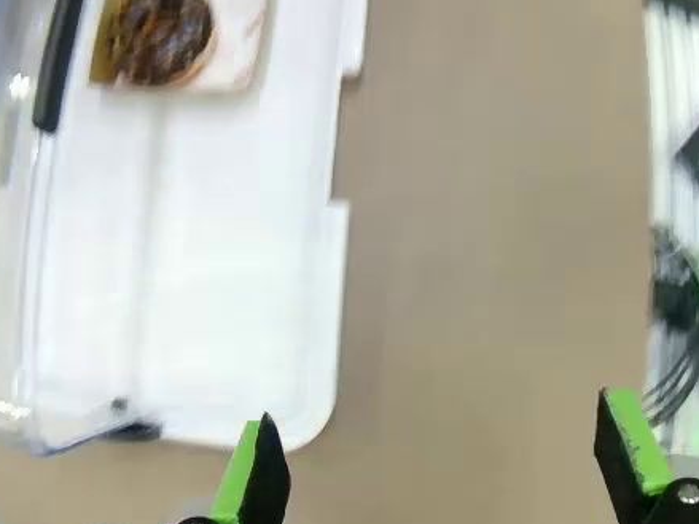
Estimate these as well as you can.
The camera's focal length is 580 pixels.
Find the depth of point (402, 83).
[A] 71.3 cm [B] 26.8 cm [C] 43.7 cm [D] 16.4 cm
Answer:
[C]
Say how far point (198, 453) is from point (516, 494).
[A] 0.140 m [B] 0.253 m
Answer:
[B]
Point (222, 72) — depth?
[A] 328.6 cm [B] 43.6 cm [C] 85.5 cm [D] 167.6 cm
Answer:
[B]
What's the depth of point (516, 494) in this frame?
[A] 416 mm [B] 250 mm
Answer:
[A]
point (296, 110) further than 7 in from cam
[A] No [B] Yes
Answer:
[B]
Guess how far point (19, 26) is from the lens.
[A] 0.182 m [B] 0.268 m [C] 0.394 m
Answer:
[B]
